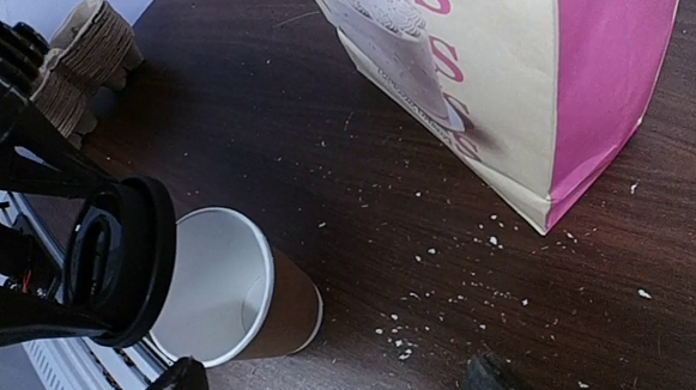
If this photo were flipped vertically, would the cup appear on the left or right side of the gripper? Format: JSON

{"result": "left"}

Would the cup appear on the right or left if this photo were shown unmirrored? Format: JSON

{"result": "left"}

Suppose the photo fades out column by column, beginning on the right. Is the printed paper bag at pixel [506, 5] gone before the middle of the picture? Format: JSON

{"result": "yes"}

